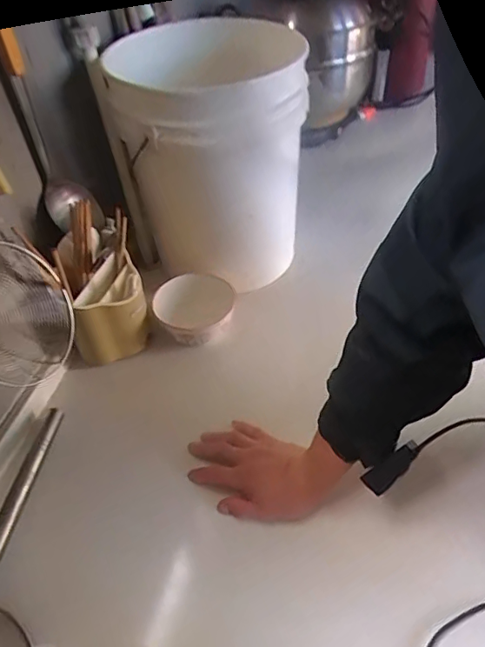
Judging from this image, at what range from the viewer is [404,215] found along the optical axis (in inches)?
15.68

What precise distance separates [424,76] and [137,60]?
3.269 feet

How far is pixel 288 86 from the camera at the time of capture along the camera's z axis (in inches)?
26.11

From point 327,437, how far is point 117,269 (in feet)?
1.244

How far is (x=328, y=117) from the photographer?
1079mm

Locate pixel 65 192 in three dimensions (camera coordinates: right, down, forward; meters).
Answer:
(-0.229, -0.169, 0.645)

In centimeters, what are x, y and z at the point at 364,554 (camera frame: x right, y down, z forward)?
(14.7, 27.8, 60.0)

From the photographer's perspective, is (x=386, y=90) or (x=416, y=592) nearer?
(x=416, y=592)

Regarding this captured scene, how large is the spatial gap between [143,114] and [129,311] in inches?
10.13

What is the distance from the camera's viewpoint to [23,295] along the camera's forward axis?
0.593 metres

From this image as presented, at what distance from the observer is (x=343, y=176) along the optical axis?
4.345 feet

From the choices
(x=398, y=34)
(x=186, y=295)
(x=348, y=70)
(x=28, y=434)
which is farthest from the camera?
(x=398, y=34)

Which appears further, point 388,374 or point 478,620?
point 478,620

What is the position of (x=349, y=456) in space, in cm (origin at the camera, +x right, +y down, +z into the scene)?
(11.7, 14.4, 54.3)

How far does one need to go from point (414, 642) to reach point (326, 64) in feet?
3.335

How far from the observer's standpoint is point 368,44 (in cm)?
107.5

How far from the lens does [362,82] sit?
1116 millimetres

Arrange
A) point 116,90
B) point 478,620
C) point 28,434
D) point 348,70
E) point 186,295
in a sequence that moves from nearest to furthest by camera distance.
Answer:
1. point 478,620
2. point 116,90
3. point 28,434
4. point 186,295
5. point 348,70

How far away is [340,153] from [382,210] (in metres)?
0.215

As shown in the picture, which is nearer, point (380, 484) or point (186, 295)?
point (380, 484)

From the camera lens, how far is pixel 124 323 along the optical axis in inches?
27.65

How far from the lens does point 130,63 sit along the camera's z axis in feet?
2.261

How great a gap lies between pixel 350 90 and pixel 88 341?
0.817 meters
